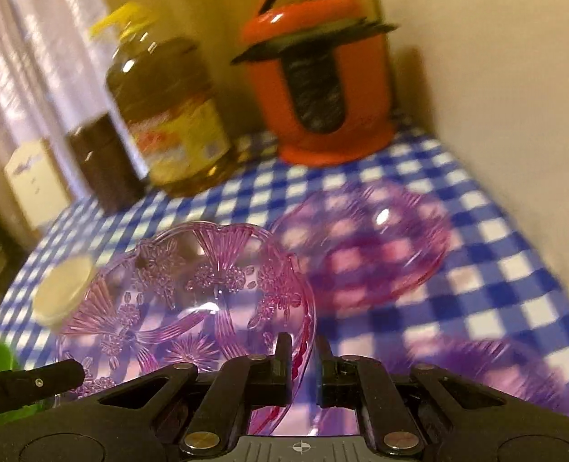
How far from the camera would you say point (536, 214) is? 27.3 cm
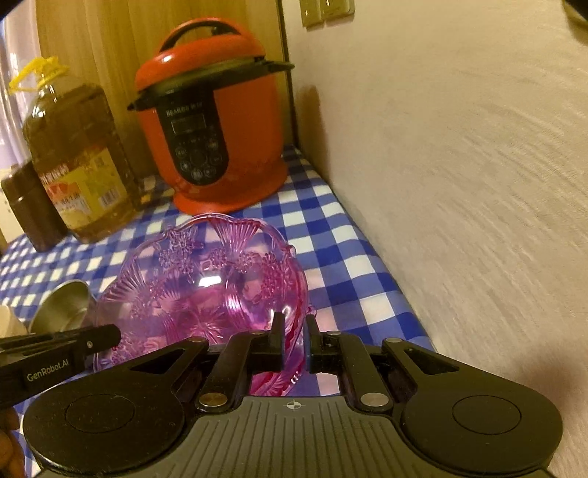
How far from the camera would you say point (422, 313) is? 23.3 cm
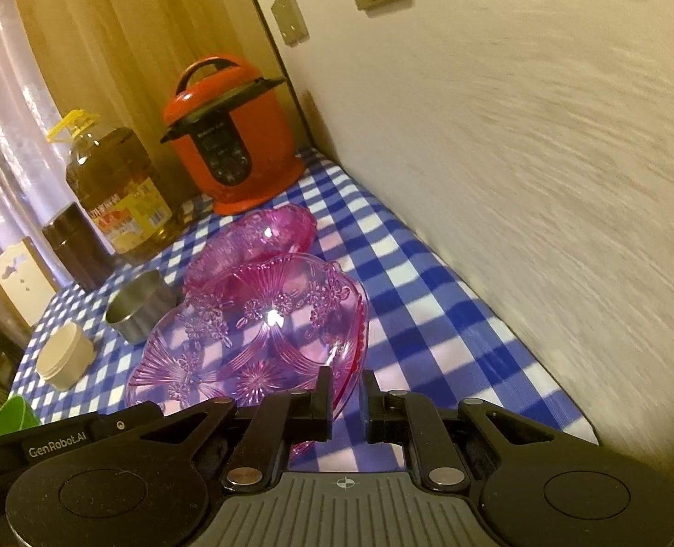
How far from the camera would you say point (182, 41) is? 56.8 cm
